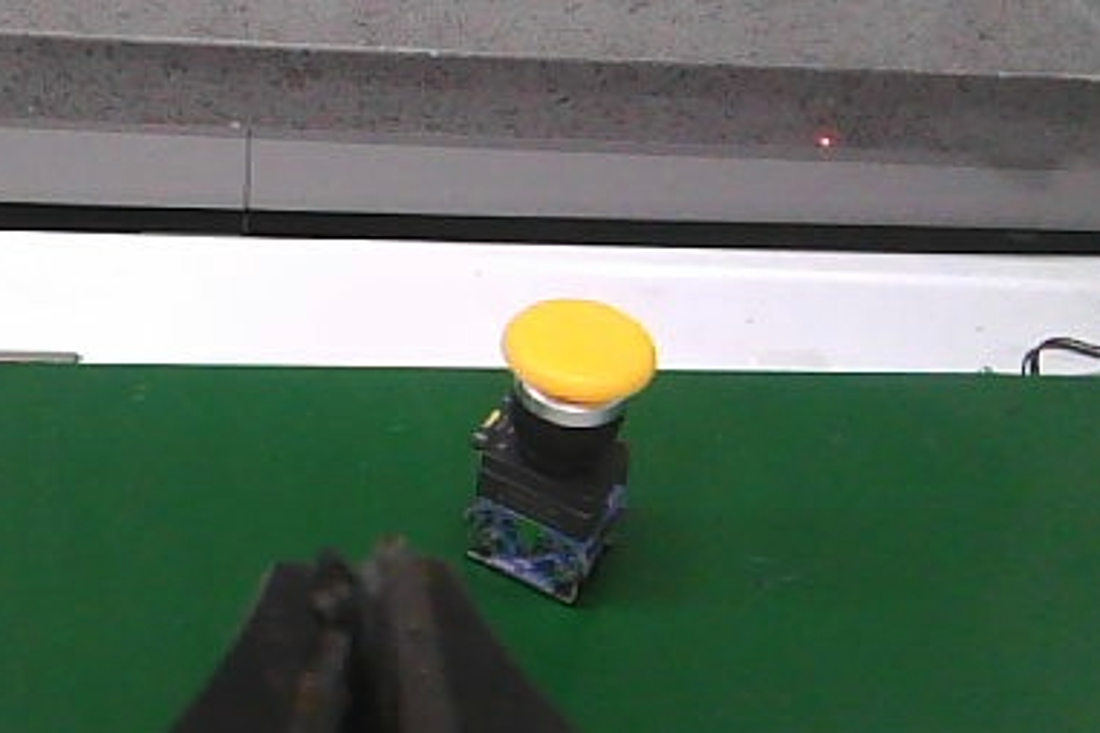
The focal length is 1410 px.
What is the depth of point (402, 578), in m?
0.11
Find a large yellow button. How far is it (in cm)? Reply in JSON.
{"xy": [578, 350], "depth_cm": 34.6}
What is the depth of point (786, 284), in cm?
62.8
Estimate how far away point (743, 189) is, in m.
0.64
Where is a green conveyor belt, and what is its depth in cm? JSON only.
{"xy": [867, 567], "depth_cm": 39.6}
